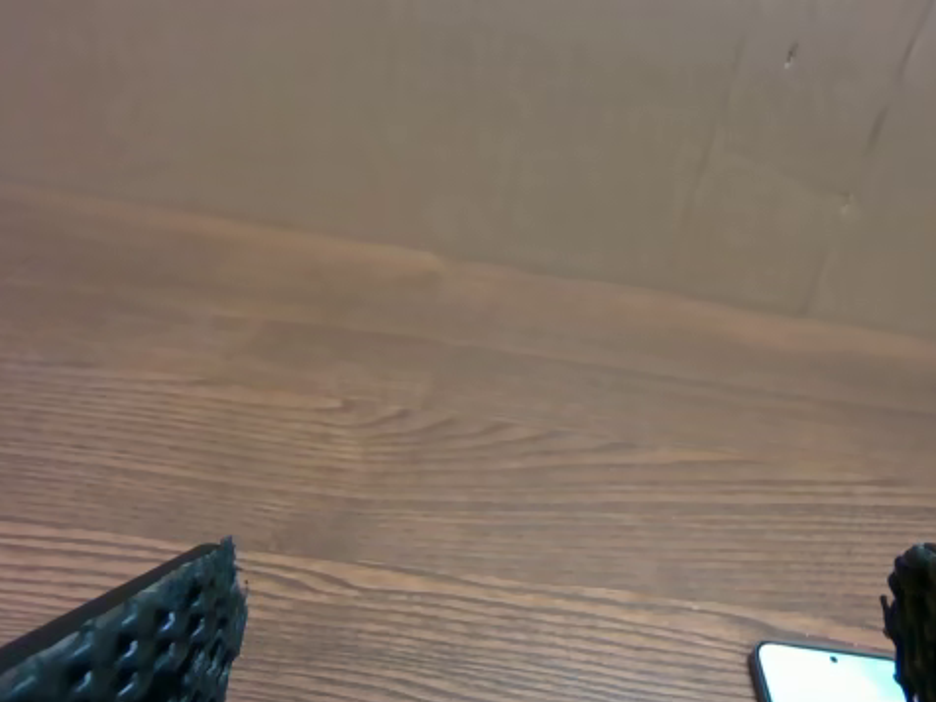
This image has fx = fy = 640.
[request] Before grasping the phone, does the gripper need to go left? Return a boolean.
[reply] False
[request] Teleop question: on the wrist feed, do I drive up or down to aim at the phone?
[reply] Down.
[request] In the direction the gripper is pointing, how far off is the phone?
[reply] Roughly 115 mm.
